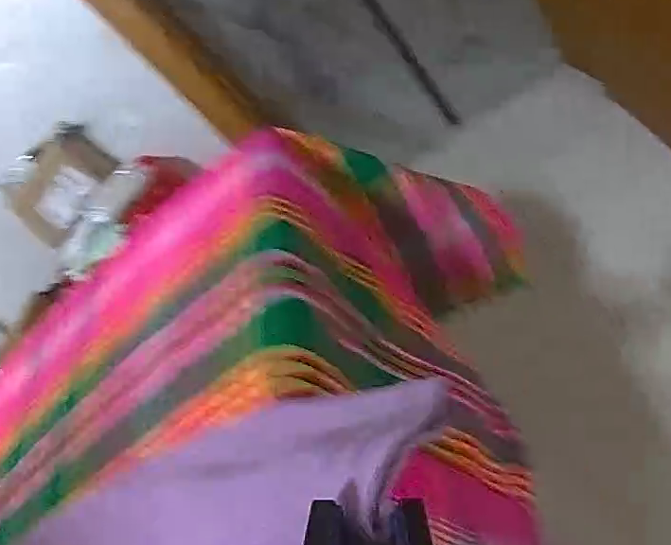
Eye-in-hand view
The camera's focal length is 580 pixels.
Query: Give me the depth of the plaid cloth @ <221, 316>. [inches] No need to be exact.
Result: about 12 inches
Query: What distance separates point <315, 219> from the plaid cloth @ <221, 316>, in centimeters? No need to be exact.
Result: about 11 centimeters
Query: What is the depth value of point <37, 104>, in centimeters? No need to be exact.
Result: about 111 centimeters
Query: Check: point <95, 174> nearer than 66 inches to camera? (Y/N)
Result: Y
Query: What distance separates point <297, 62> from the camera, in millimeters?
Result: about 1443 millimeters
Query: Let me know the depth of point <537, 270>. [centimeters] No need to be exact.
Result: about 110 centimeters
